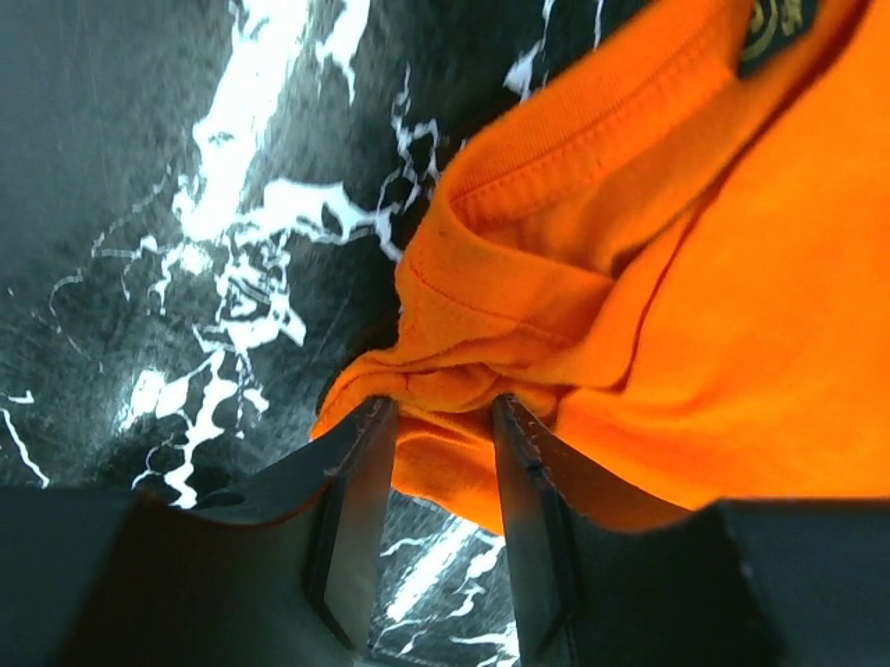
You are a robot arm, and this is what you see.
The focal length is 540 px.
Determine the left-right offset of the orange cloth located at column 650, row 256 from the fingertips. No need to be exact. 49 mm to the right
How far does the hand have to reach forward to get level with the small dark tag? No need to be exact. around 36 mm
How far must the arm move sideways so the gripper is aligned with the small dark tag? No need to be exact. 70 mm to the right
